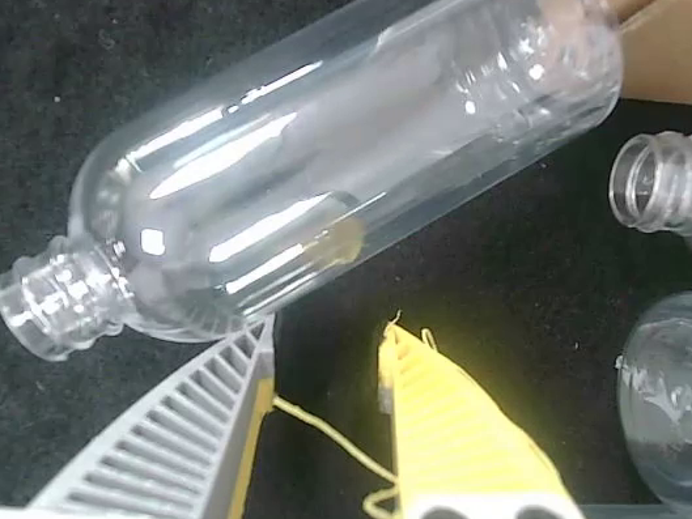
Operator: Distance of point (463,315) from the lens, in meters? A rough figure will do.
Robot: Maybe 0.13 m.
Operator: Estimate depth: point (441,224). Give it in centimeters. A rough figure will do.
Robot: About 13 cm.
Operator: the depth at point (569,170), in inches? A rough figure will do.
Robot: Somewhere near 5 in.
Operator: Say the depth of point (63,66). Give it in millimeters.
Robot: I'd estimate 130 mm.
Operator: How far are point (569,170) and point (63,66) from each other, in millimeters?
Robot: I'd say 116 mm.
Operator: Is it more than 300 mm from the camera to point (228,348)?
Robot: no
